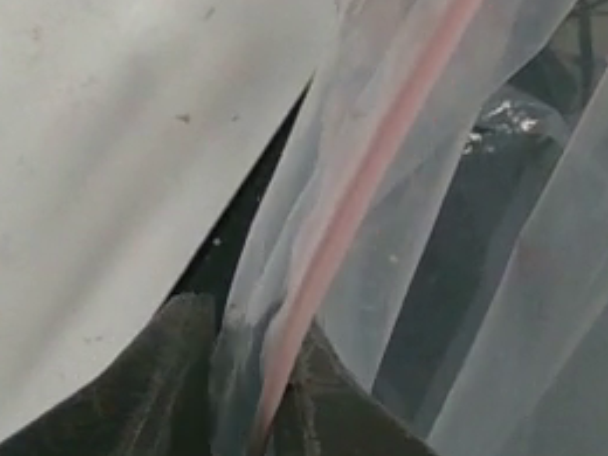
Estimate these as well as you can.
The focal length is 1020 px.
Straight-line distance, the surface at (x=183, y=146) to the surface at (x=97, y=188) (mm)? A rough figure will do. -> 44 mm
Who is nearer to the camera, the surface at (x=169, y=426) or the surface at (x=183, y=146)? -> the surface at (x=169, y=426)
Say which is more distant from the camera: the surface at (x=12, y=328) or the surface at (x=218, y=206). -> the surface at (x=218, y=206)
Give an estimate of the distance between the surface at (x=218, y=206) and the surface at (x=38, y=279). In mm, please. A rough figure will do. -> 86 mm
